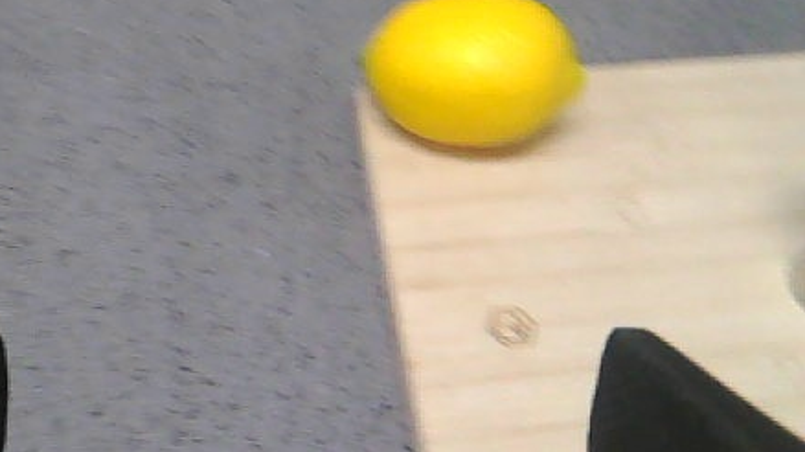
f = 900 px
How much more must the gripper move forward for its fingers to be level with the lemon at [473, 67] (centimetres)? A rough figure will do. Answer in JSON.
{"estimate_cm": 24}
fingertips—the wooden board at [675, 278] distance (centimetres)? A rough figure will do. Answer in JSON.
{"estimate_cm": 27}
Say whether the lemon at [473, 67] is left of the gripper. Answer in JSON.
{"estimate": false}
